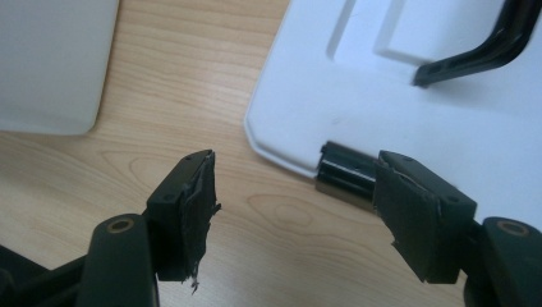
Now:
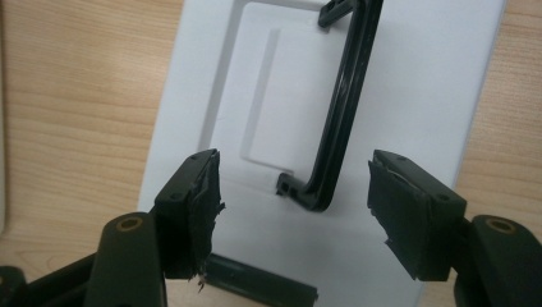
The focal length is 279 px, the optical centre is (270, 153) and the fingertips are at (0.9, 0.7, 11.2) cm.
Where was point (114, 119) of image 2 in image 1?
[227, 27]
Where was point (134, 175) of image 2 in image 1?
[241, 81]
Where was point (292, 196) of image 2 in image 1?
[445, 74]
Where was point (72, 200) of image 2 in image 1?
[168, 102]
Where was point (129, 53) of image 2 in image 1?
out of view
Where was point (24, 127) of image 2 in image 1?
[133, 31]
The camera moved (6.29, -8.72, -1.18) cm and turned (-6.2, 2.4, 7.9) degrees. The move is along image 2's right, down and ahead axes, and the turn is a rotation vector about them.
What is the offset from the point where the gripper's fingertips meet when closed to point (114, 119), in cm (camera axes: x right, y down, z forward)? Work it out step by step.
In image 1: (227, 27)
Lens distortion: small
Without the rotation = (227, 27) rotated by (6.2, -2.4, -7.9) degrees = (192, -4)
Shift in y = -4 − 119 = -123 px
Pixels from centre = -4 − 153 = -157 px
Depth = (focal length × move down − pixels from centre × move ahead) ÷ shift = (279 × (-8.72) − (-157) × (-1.18)) ÷ (-123) = (-2432.88 − 185.26) ÷ (-123) = -2618.14 ÷ (-123) = 21.3 cm
Right of the camera = (x − centre x) × depth ÷ focal length = (114 − 270) × 21.3 ÷ 279 = -11.9 cm
Down from the camera = (y − centre y) × depth ÷ focal length = (119 − 153) × 21.3 ÷ 279 = -2.6 cm
Offset = (right, down, depth) − fingertips = (-11.9, -2.6, 21.3) − (0.9, 0.7, 11.2) = (-12.8, -3.3, 10.1) cm
Between the fingers? no
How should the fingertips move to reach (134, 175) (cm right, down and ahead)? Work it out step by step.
In image 1: (241, 81)
Lens distortion: small
Without the rotation = (241, 81) rotated by (6.2, -2.4, -7.9) degrees = (216, 53)
Shift in y = 53 − 175 = -122 px
Pixels from centre = 53 − 153 = -100 px
Depth = (focal length × move down − pixels from centre × move ahead) ÷ shift = (279 × (-8.72) − (-100) × (-1.18)) ÷ (-122) = (-2432.88 − 118) ÷ (-122) = -2550.88 ÷ (-122) = 20.9 cm
Right of the camera = (x − centre x) × depth ÷ focal length = (134 − 270) × 20.9 ÷ 279 = -10.2 cm
Down from the camera = (y − centre y) × depth ÷ focal length = (175 − 153) × 20.9 ÷ 279 = 1.6 cm
Offset = (right, down, depth) − fingertips = (-10.2, 1.6, 20.9) − (0.9, 0.7, 11.2) = (-11.1, 0.9, 9.7) cm
Between the fingers? no
